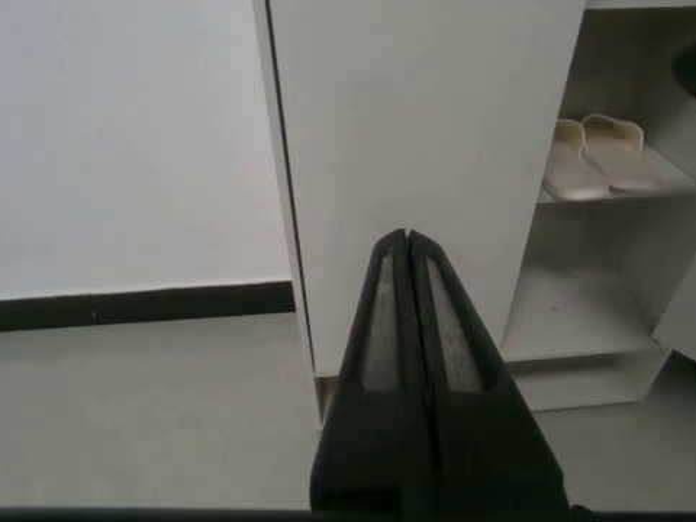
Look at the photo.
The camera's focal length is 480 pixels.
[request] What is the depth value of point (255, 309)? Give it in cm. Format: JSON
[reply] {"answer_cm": 83.3}
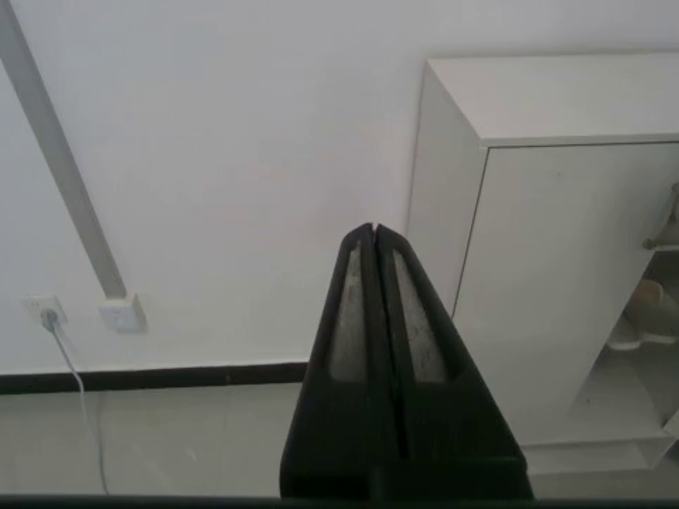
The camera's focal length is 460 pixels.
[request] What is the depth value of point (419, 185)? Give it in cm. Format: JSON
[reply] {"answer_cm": 70.6}
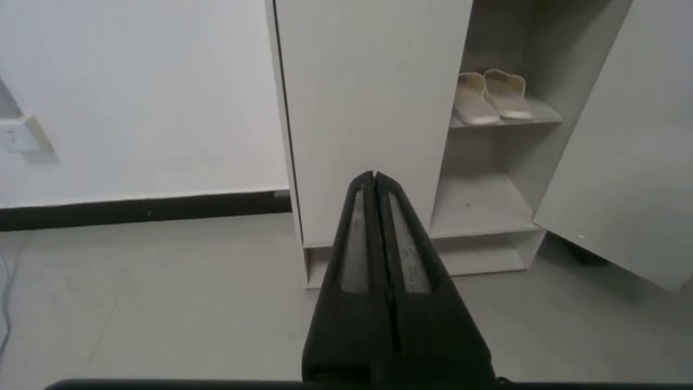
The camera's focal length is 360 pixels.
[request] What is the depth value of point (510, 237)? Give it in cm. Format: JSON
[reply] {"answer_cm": 80.3}
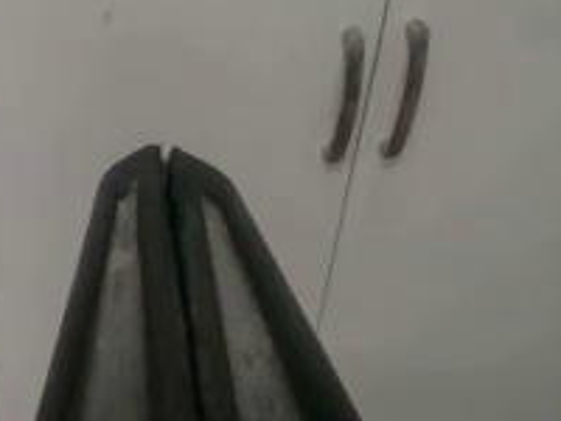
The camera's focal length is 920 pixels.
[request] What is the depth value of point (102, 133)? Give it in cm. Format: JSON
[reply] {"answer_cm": 50.1}
